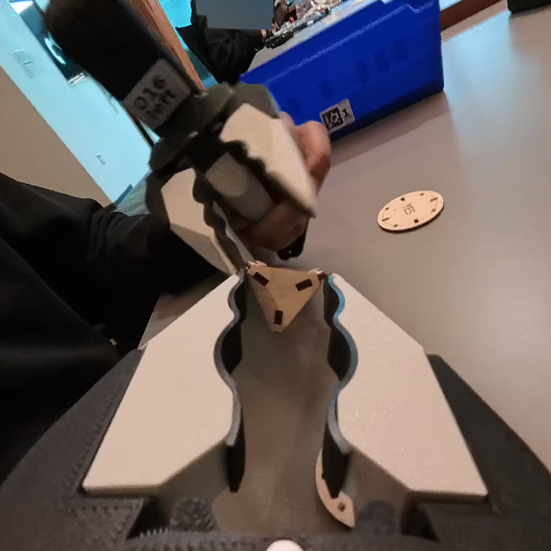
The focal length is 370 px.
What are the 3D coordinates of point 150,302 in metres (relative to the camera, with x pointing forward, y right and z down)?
(0.433, -0.144, 0.035)

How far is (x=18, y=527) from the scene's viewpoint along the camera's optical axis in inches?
2.18

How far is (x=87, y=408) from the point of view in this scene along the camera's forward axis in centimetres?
7.7

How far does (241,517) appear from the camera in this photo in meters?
0.174

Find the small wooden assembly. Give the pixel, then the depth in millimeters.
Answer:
(278, 295), 149 millimeters

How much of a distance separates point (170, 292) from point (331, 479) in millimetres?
353

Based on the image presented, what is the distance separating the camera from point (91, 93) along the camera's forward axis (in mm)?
4505

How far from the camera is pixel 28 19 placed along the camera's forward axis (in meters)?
4.086

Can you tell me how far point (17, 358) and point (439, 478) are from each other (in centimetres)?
33.0

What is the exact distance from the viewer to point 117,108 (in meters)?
4.852

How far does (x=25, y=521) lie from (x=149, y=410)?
0.026m

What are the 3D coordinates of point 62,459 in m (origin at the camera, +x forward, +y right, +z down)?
(0.066, -0.039, 0.034)

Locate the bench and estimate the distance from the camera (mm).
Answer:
(515, 297), 201 mm

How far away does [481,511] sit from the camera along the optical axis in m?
0.056

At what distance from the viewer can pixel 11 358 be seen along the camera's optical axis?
0.952 feet
